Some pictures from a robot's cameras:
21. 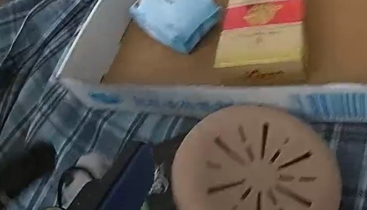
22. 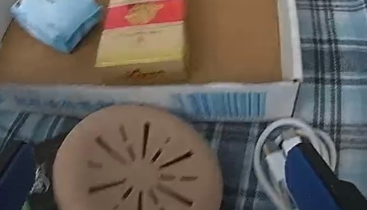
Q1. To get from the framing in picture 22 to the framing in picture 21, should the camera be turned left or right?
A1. left

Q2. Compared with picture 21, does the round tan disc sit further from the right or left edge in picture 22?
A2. right

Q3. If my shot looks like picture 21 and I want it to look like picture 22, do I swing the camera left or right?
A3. right

